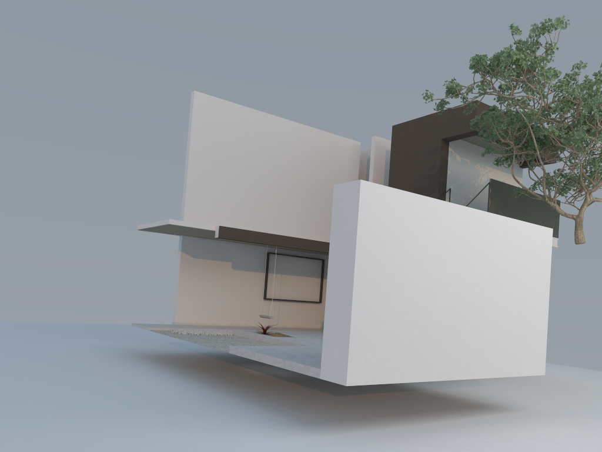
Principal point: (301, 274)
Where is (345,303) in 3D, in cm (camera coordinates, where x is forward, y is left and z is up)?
(599, -52, -33)

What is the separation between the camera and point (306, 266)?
49.0ft

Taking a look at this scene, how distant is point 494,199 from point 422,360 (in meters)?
7.10

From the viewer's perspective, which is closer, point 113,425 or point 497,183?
point 113,425

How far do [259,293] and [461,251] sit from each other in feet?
25.5

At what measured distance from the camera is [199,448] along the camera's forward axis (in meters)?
5.26

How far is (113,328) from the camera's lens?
1805cm

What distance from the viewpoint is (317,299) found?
15178mm

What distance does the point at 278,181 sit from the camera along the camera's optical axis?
1437cm

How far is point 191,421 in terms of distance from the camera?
20.8 feet

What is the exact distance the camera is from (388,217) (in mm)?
6233

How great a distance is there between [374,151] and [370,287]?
10133 millimetres

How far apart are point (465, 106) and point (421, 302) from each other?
25.2ft

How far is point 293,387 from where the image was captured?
30.0 feet

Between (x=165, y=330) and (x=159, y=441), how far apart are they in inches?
244

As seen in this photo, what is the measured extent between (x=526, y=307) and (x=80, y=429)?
6426 millimetres

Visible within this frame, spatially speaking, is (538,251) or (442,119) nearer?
(538,251)

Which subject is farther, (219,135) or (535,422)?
(219,135)

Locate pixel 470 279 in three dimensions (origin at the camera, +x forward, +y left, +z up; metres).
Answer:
(7.16, -2.33, -0.06)

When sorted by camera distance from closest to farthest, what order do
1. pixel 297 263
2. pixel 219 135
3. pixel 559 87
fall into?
pixel 559 87, pixel 219 135, pixel 297 263

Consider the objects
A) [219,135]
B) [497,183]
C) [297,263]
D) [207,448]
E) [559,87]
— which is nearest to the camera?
[207,448]

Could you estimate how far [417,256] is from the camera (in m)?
6.54

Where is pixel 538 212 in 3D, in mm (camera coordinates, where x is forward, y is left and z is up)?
(13470, -6171, 1632)
